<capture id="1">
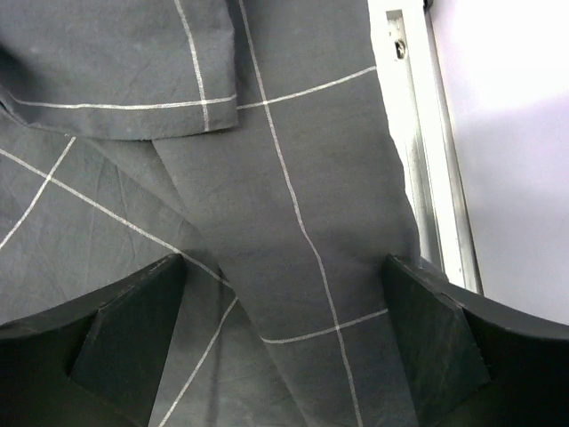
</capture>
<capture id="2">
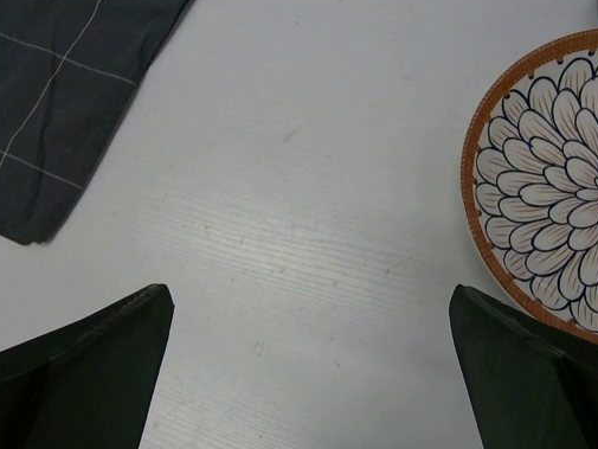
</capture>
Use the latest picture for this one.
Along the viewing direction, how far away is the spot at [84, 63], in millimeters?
around 367 millimeters
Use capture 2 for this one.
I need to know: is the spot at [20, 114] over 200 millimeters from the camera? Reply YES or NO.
YES
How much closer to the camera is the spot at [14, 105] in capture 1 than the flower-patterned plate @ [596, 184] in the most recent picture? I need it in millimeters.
170 millimeters
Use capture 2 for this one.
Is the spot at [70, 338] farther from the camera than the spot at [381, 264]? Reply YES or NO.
NO
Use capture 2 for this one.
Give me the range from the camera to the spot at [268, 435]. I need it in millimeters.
around 294 millimeters
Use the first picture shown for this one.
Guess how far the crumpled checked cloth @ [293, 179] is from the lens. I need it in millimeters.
around 139 millimeters
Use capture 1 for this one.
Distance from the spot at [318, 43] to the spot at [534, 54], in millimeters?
around 83 millimeters
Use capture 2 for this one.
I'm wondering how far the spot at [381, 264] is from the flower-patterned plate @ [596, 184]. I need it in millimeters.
around 146 millimeters
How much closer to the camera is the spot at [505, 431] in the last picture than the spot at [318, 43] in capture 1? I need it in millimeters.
34 millimeters
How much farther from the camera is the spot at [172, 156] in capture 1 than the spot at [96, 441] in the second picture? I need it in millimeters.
33 millimeters
